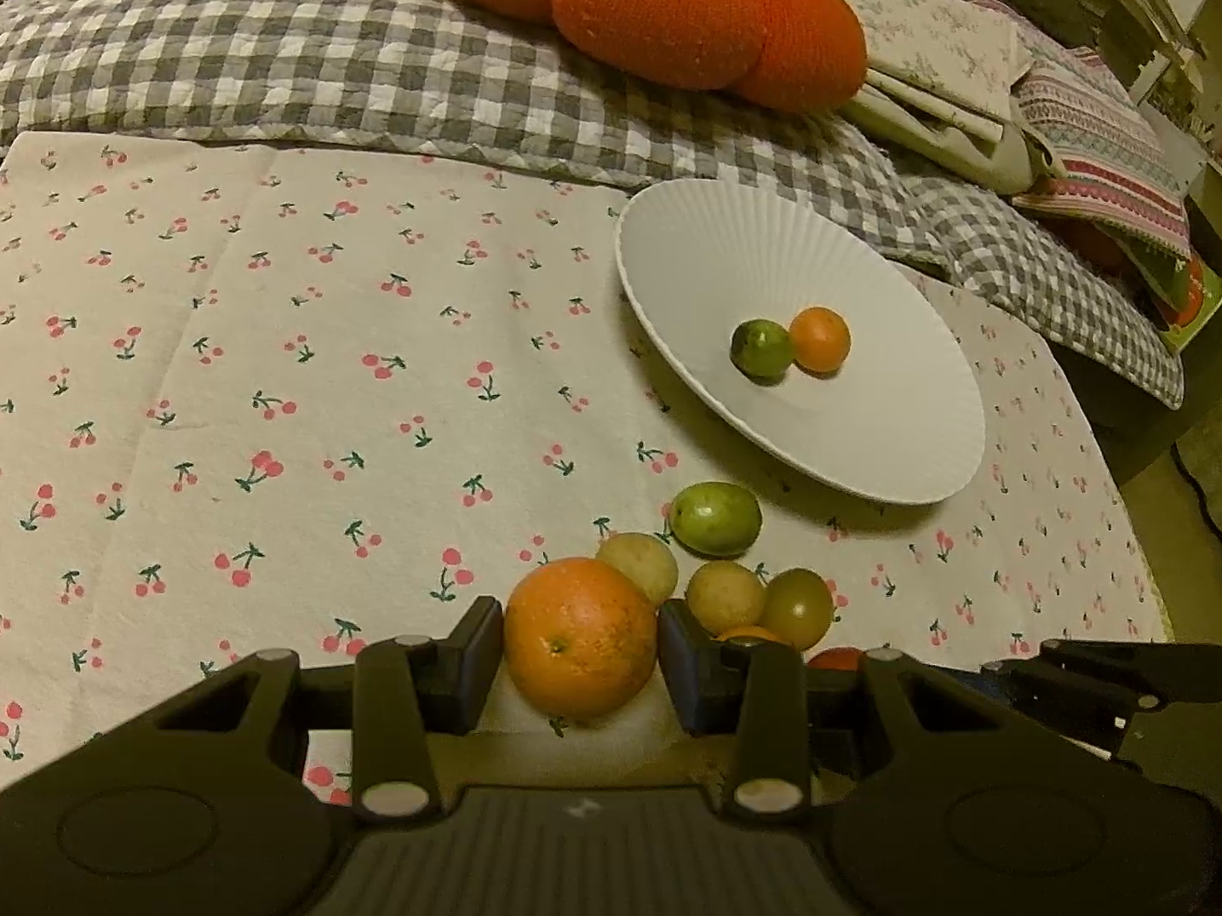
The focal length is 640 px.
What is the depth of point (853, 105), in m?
0.513
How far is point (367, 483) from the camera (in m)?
0.213
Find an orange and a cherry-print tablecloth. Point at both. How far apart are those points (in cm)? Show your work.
Orange: at (582, 637), depth ~ 14.3 cm
Cherry-print tablecloth: at (249, 334), depth ~ 23.1 cm
Difference in the image plane ~ 16.4 cm
Depth difference = 23.1 - 14.3 = 8.8 cm
Distance = sqrt(difference in the image plane**2 + depth difference**2) = sqrt(16.4**2 + 8.8**2) = 18.6 cm
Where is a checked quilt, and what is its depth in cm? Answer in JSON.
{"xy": [266, 62], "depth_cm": 27.9}
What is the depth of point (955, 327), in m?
0.407
